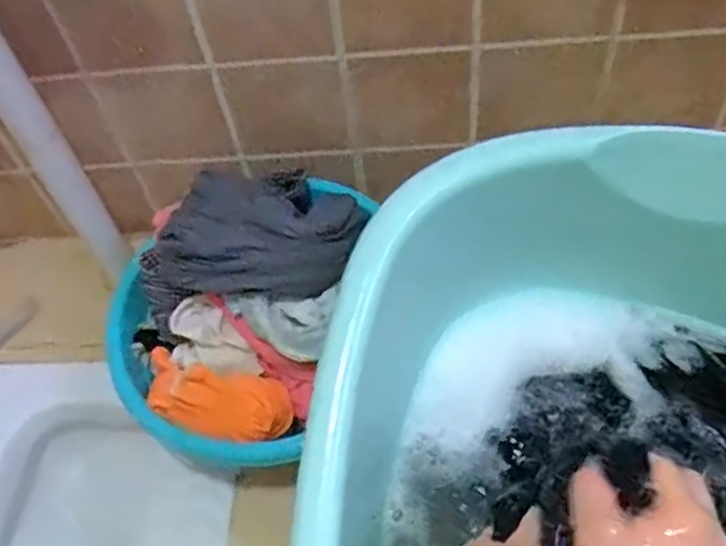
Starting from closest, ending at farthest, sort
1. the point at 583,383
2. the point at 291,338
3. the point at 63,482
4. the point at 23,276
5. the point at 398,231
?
the point at 398,231 < the point at 583,383 < the point at 291,338 < the point at 63,482 < the point at 23,276

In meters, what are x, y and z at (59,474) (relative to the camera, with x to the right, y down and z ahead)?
(-0.409, 0.271, 0.956)

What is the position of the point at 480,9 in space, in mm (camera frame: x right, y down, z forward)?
(125, -282, 746)

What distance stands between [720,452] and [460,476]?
0.684 ft

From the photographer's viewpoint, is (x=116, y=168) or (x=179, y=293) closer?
(x=179, y=293)

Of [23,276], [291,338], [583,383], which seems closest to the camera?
[583,383]

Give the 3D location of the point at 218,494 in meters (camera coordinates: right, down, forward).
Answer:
(-0.182, 0.279, 0.892)

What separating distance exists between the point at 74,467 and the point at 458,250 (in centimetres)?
64.2

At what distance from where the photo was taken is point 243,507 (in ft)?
2.577

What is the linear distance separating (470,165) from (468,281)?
0.477ft

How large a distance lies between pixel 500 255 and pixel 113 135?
561mm

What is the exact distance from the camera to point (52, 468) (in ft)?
3.141

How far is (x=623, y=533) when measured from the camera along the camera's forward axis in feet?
1.190

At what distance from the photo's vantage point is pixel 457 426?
0.607m

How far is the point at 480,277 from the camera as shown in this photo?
2.125ft

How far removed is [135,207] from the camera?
1024mm

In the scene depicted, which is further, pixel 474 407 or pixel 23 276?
pixel 23 276

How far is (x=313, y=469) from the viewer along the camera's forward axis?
0.458m

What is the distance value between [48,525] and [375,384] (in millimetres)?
581

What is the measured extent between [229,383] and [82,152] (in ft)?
1.353

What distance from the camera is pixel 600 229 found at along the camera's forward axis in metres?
0.651

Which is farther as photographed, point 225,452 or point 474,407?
point 225,452

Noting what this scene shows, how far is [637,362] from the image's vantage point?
0.606 metres
